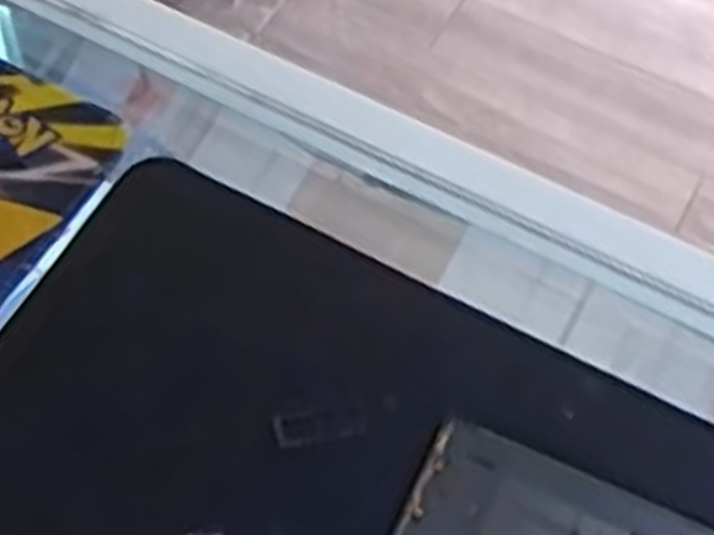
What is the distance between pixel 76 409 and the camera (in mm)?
496

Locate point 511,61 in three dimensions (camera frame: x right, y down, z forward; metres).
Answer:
(0.243, -0.329, 1.917)

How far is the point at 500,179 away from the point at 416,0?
141.7 cm

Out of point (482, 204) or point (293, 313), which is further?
point (482, 204)

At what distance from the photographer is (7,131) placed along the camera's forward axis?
1.870 ft

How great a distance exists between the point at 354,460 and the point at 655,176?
1410 millimetres

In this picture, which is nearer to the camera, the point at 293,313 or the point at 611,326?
the point at 293,313

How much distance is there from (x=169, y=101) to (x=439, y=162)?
27.9 cm

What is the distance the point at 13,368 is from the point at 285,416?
123 mm

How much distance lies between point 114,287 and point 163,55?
0.15 m

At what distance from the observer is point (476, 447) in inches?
19.67

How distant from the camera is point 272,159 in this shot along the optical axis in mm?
812

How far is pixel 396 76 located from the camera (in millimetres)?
1885

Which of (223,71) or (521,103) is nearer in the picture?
(223,71)

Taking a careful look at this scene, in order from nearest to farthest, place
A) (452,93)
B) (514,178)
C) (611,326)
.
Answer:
(514,178)
(611,326)
(452,93)

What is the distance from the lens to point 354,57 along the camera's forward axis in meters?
1.91

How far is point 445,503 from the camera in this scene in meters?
0.49

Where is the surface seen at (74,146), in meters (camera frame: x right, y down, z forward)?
(-0.141, -0.061, 0.573)

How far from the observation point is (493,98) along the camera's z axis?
6.085 feet

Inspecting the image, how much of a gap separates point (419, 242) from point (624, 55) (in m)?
1.23

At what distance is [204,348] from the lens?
0.51 m

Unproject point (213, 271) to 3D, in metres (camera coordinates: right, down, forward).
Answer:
(-0.065, 0.002, 0.528)

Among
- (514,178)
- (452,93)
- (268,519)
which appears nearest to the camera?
(268,519)
